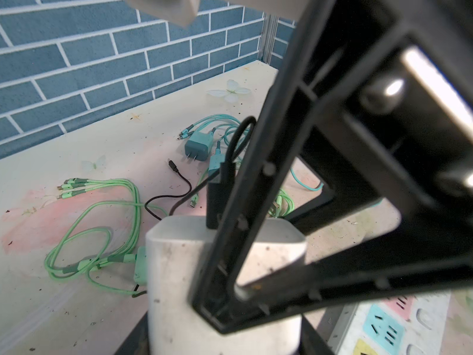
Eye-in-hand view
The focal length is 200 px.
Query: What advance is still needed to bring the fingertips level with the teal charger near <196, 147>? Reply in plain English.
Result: That'd be 29.7 cm.
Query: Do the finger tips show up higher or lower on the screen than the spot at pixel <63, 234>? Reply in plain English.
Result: In the image, the finger tips appear lower than the spot at pixel <63, 234>.
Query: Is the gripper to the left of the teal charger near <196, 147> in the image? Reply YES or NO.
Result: NO
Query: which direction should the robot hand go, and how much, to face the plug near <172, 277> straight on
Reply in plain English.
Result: Move the gripper 1.5 cm left and 3.7 cm up.
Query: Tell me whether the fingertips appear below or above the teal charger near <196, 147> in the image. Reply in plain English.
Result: The fingertips appear below the teal charger near <196, 147> in the image.
